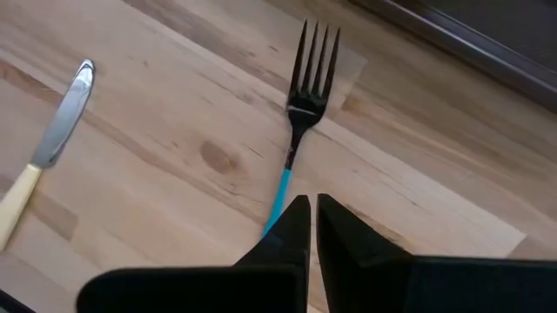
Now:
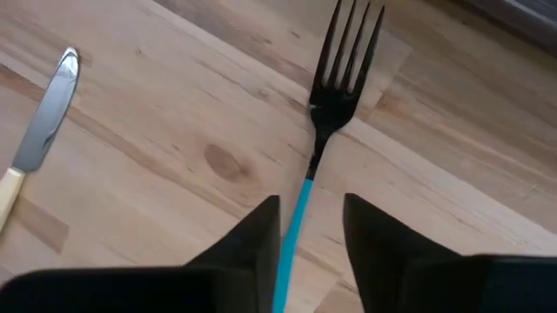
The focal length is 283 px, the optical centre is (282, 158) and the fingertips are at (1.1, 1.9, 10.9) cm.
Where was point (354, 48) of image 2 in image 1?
[320, 60]
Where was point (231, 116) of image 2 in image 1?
[222, 117]
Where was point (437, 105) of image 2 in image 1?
[390, 106]
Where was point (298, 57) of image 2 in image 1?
[276, 68]
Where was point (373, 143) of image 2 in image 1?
[340, 138]
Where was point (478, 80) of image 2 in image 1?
[420, 85]
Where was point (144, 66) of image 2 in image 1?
[148, 75]
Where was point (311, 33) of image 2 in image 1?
[286, 48]
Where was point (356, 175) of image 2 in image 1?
[326, 165]
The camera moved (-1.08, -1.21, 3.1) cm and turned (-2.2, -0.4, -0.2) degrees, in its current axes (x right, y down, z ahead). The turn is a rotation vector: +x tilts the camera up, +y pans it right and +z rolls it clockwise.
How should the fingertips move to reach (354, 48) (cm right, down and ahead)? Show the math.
In image 1: (320, 60)
Lens distortion: small
Without the rotation = (320, 60) rotated by (2.2, 0.4, 0.2) degrees = (323, 48)
Parallax in x = 323 - 354 = -31 px
Pixels from centre = 323 - 282 = 41 px
Depth = (focal length * move right - pixels from centre * move ahead) / parallax = (283 * (-1.08) - 41 * 3.1) / (-31) = (-305.64 - 127.1) / (-31) = -432.74 / (-31) = 14.0 cm
Right of the camera = (x - centre x) * depth / focal length = (354 - 282) * 14.0 / 283 = 3.6 cm
Down from the camera = (y - centre y) * depth / focal length = (48 - 158) * 14.0 / 283 = -5.4 cm
From the fingertips = (right, down, depth) - fingertips = (3.6, -5.4, 14.0) - (1.1, 1.9, 10.9) = (2.5, -7.3, 3.1) cm
Would the fingertips close on that exact spot? no
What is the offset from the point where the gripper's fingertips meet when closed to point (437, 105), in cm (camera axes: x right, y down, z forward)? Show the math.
In image 1: (390, 106)
Lens distortion: small
Without the rotation = (390, 106) rotated by (2.2, 0.4, 0.2) degrees = (393, 95)
Parallax in x = 393 - 437 = -44 px
Pixels from centre = 393 - 282 = 111 px
Depth = (focal length * move right - pixels from centre * move ahead) / parallax = (283 * (-1.08) - 111 * 3.1) / (-44) = (-305.64 - 344.1) / (-44) = -649.74 / (-44) = 14.8 cm
Right of the camera = (x - centre x) * depth / focal length = (437 - 282) * 14.8 / 283 = 8.1 cm
Down from the camera = (y - centre y) * depth / focal length = (105 - 158) * 14.8 / 283 = -2.8 cm
From the fingertips = (right, down, depth) - fingertips = (8.1, -2.8, 14.8) - (1.1, 1.9, 10.9) = (7.0, -4.7, 3.9) cm
Would the fingertips close on that exact spot? no
